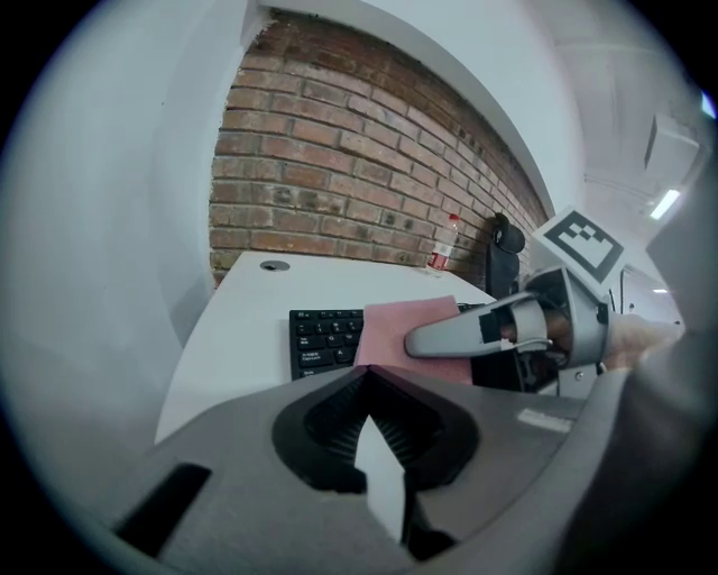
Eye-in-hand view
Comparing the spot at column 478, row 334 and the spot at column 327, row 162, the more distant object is the spot at column 327, row 162.
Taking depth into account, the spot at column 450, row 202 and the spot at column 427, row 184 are 5.5 inches apart.
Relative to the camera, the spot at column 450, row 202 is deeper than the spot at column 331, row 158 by 8.2 inches.
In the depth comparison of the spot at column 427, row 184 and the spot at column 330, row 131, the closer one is the spot at column 330, row 131.
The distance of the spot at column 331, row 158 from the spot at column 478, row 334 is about 19.0 inches.
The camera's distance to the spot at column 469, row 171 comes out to 21.7 inches.
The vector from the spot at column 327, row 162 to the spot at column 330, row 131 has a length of 3.2 inches.
